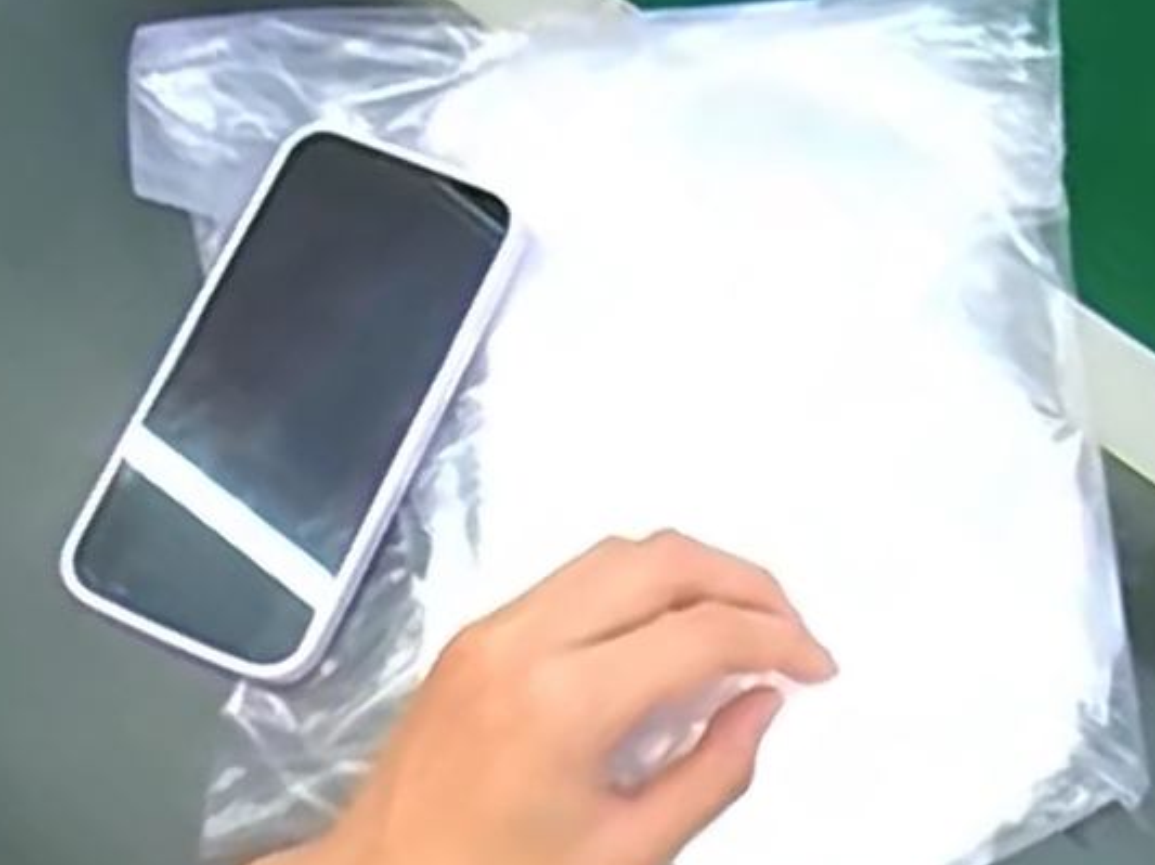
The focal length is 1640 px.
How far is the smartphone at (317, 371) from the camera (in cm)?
44.5
